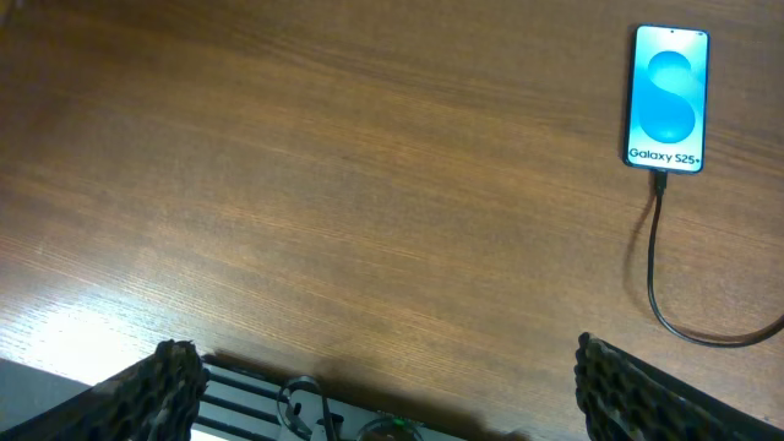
- the phone width, estimated: 3 inches
